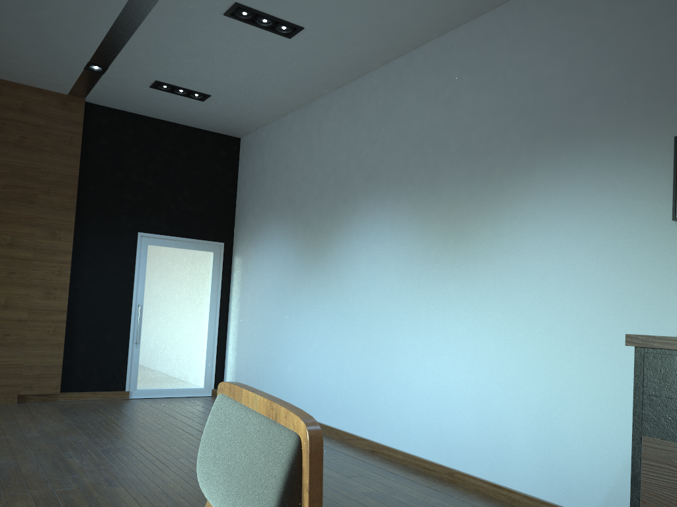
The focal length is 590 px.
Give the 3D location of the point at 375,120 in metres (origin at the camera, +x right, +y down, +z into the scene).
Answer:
(0.37, -1.58, 5.78)

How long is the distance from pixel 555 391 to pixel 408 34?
324cm

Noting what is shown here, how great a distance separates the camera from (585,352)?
372 cm

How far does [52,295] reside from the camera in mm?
6983

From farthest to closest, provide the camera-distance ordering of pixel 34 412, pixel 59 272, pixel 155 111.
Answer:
pixel 155 111, pixel 59 272, pixel 34 412

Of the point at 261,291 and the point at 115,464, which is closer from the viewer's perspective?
the point at 115,464

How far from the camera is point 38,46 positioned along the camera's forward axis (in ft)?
19.0

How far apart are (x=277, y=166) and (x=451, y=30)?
3.10 m

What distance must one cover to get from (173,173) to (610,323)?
20.0 ft

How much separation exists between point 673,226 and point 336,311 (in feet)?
11.2

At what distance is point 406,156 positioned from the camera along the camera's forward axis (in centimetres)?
534

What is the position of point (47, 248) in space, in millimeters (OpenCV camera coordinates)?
(-3454, -381, 6962)

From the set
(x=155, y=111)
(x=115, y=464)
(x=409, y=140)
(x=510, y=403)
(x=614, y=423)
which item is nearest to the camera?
(x=614, y=423)

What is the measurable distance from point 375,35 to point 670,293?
328cm

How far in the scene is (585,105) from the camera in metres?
3.86

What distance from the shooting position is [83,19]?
5.17m

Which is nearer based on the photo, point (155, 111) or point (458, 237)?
point (458, 237)

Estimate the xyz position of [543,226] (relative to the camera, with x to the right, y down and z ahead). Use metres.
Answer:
(1.42, -0.37, 4.06)

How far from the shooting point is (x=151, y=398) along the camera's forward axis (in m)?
7.70

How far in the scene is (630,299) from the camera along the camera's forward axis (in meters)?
3.50

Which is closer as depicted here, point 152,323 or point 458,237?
point 458,237

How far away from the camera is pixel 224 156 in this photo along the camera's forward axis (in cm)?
835

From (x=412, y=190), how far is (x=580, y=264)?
1.84 metres
